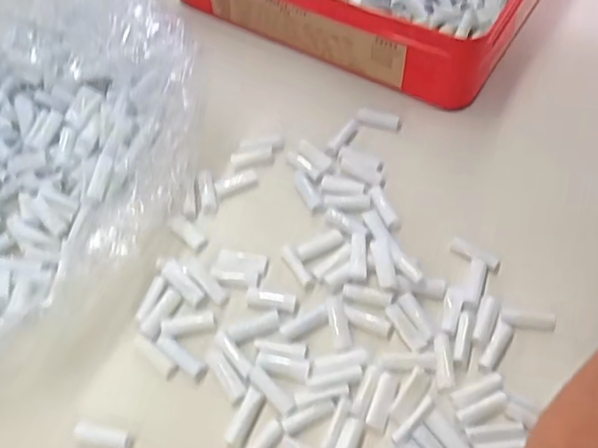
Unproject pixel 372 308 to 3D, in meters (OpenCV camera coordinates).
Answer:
(0.038, 0.043, 0.276)

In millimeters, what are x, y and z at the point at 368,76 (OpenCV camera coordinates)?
(46, -98, 358)

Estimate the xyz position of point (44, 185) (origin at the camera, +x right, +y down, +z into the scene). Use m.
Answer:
(-0.148, -0.022, 0.312)

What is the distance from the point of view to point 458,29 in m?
0.36

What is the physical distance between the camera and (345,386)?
0.821ft

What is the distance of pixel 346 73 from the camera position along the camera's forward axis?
36.8cm

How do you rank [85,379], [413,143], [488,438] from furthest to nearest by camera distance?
[413,143], [85,379], [488,438]

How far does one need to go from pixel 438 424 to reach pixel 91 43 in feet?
1.03

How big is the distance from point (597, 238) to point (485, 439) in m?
0.15

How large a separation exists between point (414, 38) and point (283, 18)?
0.322 feet

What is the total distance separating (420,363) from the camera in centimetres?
25.8

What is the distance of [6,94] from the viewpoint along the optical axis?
1.120 ft

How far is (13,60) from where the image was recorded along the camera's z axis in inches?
13.45

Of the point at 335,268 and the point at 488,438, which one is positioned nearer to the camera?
the point at 488,438

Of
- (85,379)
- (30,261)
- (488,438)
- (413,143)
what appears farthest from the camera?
(413,143)

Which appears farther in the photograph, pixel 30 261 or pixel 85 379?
pixel 30 261

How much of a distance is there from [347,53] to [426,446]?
0.24 metres

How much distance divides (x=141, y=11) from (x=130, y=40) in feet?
0.06

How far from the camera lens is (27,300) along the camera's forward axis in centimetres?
27.3

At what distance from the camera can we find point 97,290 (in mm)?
273

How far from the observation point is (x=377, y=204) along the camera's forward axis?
0.30 meters

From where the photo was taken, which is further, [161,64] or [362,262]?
[161,64]
